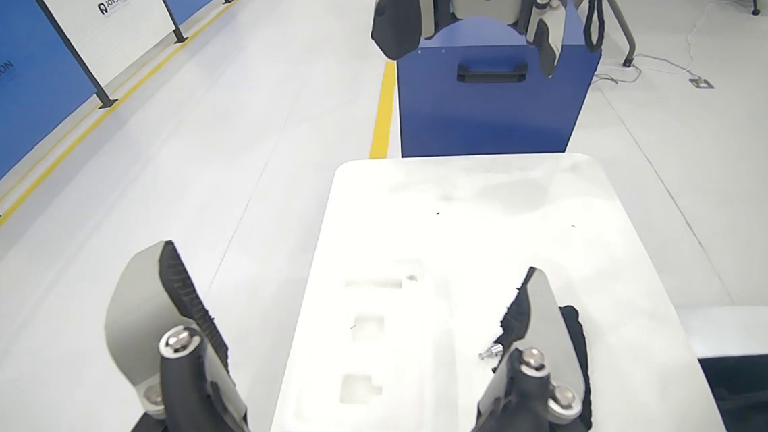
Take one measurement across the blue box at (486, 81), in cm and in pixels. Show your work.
True span ≈ 40.5 cm
Opposite edges: (398, 86), (592, 76)
Span in pixels = √((592 - 398)² + (86 - 76)²) = 194 px
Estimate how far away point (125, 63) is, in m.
2.919
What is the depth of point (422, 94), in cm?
74.9
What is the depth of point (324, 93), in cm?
227.9
